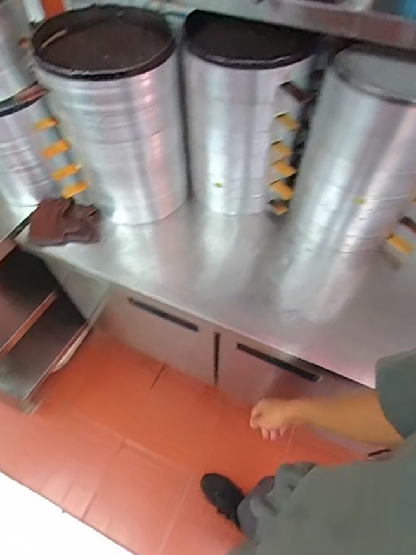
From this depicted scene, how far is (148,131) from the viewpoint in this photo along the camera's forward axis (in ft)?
2.596

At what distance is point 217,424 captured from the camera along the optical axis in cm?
134.8

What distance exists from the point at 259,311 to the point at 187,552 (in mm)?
972

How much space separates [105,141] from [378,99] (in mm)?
529

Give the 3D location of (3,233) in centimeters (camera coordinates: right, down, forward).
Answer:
(-67.2, -14.6, 115.5)

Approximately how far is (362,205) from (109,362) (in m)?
1.208

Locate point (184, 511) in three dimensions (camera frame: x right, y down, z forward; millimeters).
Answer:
(-84, 841, 1268)

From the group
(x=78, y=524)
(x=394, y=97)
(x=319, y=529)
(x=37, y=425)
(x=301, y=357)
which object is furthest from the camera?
(x=37, y=425)

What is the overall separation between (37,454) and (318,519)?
1.425m

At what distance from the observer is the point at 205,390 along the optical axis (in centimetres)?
144.1

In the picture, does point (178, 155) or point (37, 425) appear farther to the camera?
point (37, 425)

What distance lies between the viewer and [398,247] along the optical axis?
930mm

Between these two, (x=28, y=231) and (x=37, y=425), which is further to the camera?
(x=37, y=425)

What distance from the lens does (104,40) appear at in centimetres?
74.7

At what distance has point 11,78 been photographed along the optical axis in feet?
2.583

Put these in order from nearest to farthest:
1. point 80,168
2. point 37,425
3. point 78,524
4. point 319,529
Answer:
point 319,529 → point 80,168 → point 78,524 → point 37,425

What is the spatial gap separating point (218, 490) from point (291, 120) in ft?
4.039

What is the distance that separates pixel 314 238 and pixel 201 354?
0.504 metres

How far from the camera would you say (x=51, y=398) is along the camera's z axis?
4.860 ft

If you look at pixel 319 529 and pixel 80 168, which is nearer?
pixel 319 529

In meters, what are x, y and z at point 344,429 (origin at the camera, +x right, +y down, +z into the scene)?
(0.205, 0.228, 0.534)

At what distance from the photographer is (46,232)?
94.8cm

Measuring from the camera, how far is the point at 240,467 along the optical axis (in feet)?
4.237
